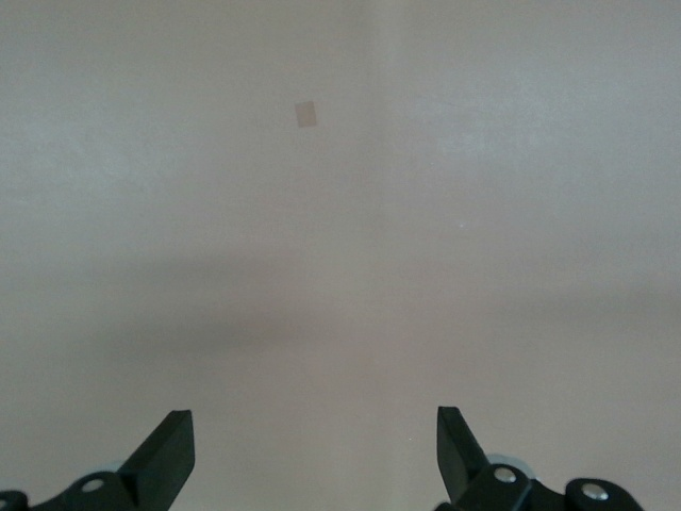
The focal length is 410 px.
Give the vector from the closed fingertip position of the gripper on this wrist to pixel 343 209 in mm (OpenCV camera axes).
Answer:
(10, -128, 372)

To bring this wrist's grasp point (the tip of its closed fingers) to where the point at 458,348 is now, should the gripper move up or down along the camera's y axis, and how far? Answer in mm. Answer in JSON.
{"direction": "down", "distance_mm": 61}

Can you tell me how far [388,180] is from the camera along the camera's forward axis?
529 millimetres

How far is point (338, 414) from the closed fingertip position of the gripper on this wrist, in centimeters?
45.8

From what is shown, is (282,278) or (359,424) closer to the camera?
(282,278)

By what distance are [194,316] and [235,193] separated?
0.589 feet

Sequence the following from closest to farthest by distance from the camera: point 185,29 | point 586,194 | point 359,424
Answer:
point 185,29 < point 586,194 < point 359,424

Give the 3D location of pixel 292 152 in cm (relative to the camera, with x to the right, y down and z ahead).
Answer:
(-6.6, -13.6, 52.3)

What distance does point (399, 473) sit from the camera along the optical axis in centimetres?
61.2

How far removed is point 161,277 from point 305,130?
0.28 metres

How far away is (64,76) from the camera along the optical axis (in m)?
0.51

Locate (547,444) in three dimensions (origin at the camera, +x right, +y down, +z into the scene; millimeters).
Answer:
(299, 271, 601)

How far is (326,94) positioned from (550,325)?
0.43m

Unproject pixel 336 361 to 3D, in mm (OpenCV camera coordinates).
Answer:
(-10, 142, 577)

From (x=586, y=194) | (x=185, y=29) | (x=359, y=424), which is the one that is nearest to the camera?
(x=185, y=29)

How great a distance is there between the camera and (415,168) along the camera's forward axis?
0.53 m

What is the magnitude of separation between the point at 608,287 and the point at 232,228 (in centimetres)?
51.1

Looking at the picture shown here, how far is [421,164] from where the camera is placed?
0.52 meters

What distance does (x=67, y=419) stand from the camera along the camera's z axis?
0.59 metres

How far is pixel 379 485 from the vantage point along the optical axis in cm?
61.6

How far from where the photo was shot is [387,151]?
52.2 cm

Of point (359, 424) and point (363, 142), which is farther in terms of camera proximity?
point (359, 424)

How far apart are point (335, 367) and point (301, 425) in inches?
4.05

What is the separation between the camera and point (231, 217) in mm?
539

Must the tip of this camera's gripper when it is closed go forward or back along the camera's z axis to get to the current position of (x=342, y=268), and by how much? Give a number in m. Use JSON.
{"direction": "forward", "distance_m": 0.387}

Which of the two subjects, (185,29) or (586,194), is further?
(586,194)

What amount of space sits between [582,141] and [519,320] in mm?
246
